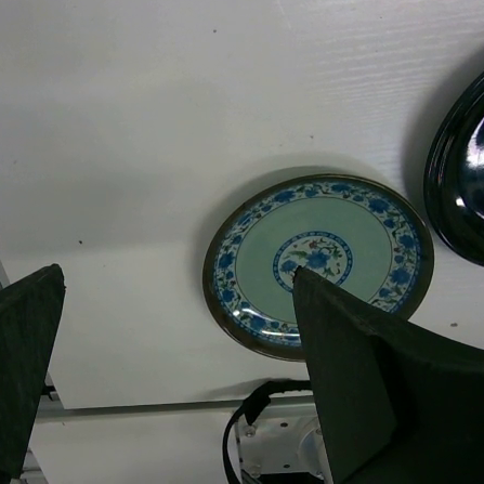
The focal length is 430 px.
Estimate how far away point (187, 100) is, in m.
0.24
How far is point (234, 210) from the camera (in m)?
0.26
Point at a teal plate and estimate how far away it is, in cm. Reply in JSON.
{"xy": [340, 226], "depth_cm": 27.7}
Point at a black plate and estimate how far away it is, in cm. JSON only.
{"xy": [482, 165], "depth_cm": 25.0}
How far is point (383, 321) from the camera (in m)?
0.10
